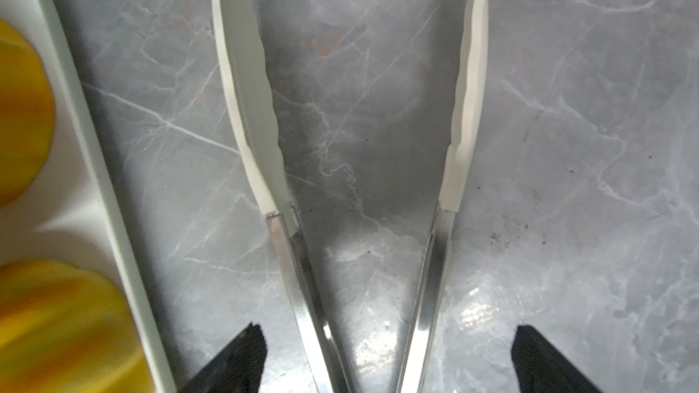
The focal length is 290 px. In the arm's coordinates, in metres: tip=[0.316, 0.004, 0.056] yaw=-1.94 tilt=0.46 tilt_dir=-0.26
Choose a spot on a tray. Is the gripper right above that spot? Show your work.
Tray: pixel (61, 222)
Going straight down, the gripper lands at: (388, 286)
Gap right in the image ≈ -0.153 m
Gap up in the image ≈ 0.030 m
Image right, in the arm's axes = (cos(yaw), sin(yaw)) = (cos(-1.94), sin(-1.94)) = (-0.361, -0.933)
Image up, in the arm's axes = (-sin(yaw), cos(yaw)) = (0.933, -0.361)
Move = gap right × image right + gap up × image up = -0.153 × (-0.361, -0.933) + 0.030 × (0.933, -0.361) = (0.083, 0.132) m
Goal = tip + move = (0.316, 0.004) + (0.083, 0.132) = (0.399, 0.136) m
Length of the move = √(0.083² + 0.132²) = 0.156 m
Lined up (within 0.02 m)? 0.156 ≥ 0.02, so no
